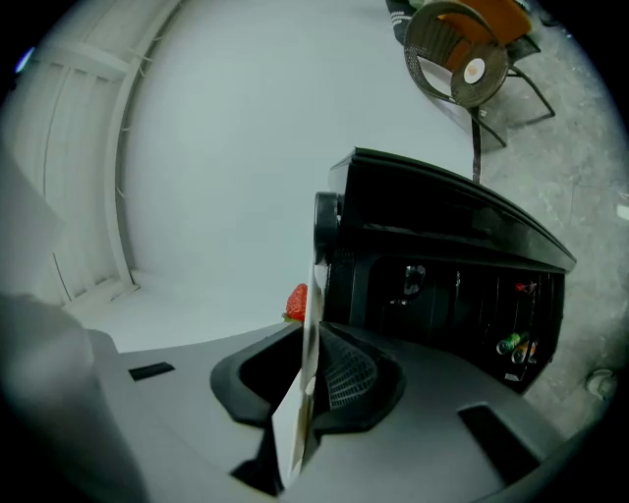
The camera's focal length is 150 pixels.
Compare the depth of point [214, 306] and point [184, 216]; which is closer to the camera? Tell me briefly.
It's point [184, 216].
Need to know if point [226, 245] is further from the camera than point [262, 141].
Yes
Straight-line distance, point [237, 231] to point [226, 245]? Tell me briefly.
I get 0.115 m.
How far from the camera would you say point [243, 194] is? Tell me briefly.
Depth: 0.706 m.
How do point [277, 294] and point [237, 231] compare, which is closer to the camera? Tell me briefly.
The nearer one is point [237, 231].
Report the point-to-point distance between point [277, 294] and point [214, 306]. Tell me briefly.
Approximately 0.491 m.
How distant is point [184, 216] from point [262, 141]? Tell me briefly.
About 0.651 m.
